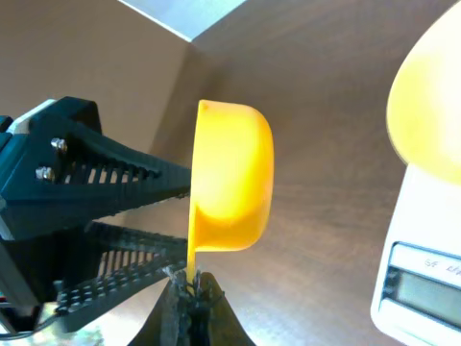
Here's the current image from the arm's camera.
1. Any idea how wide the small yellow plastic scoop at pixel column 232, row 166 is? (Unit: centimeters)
2.7 cm.
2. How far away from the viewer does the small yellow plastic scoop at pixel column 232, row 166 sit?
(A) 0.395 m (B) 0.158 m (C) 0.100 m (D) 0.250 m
C
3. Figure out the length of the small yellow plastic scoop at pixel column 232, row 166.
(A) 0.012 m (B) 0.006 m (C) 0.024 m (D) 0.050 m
D
